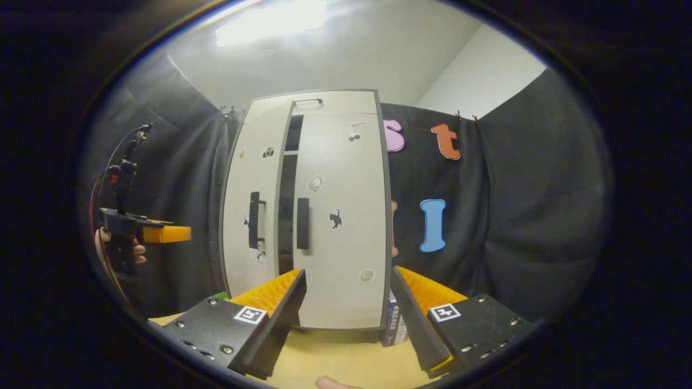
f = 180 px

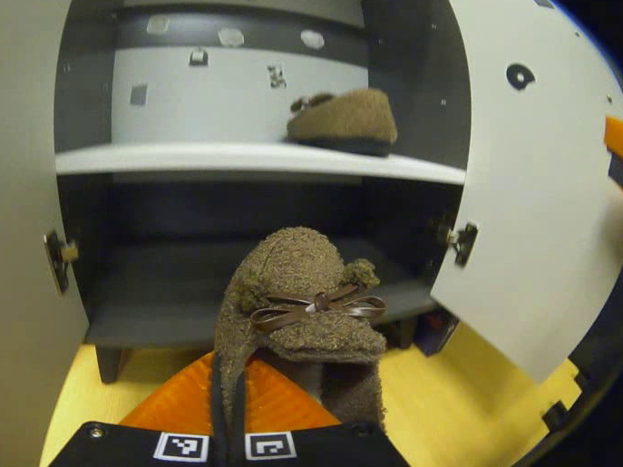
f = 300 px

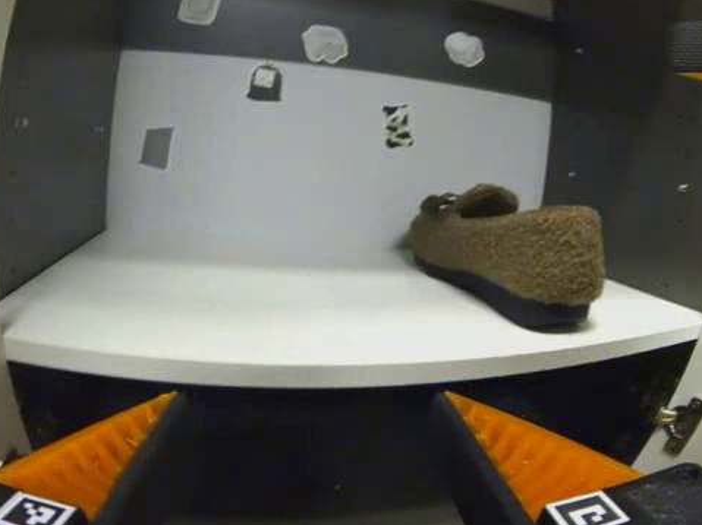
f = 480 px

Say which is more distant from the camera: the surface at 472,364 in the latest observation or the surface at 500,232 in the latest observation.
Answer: I'd go with the surface at 500,232 in the latest observation.
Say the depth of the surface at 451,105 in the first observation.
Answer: Depth: 119.1cm.
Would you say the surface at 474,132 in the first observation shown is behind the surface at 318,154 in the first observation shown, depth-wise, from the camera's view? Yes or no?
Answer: yes
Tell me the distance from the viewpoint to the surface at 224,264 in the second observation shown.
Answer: About 40.1cm from the camera.
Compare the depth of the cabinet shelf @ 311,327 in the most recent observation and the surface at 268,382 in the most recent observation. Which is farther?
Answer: The cabinet shelf @ 311,327 in the most recent observation is more distant.
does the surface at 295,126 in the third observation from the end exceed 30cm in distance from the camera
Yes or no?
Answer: yes
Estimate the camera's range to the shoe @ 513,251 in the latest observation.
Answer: 27.8cm, roughly.
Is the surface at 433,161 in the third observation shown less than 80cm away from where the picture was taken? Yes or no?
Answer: yes
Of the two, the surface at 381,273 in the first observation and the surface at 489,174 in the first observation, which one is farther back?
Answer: The surface at 489,174 in the first observation is further.
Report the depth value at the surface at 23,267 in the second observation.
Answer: 11.9cm or so.
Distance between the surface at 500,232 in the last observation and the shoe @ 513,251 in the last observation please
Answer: It's about 1.8cm.
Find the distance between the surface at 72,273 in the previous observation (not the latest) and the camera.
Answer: Around 19.9cm.
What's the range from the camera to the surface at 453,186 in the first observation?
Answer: 84.0cm or so.
